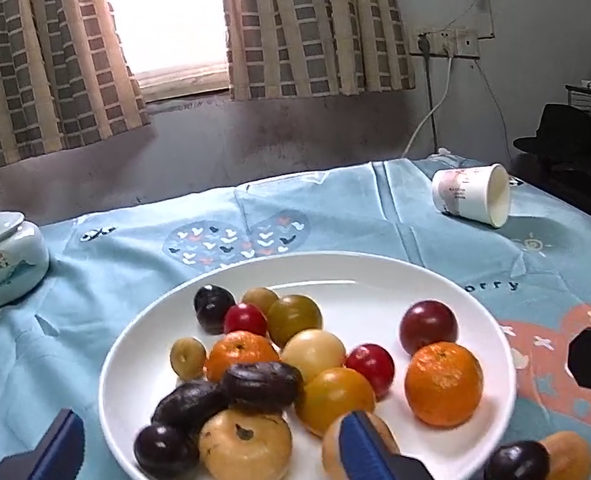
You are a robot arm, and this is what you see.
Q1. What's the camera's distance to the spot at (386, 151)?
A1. 117.7 cm.

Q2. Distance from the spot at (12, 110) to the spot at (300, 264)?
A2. 85.4 cm.

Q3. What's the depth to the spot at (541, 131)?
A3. 110.6 cm.

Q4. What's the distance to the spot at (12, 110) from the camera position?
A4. 81.1 cm.

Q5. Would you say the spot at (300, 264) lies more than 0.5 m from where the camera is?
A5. Nope.

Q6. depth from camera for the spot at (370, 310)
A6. 32.7 cm.

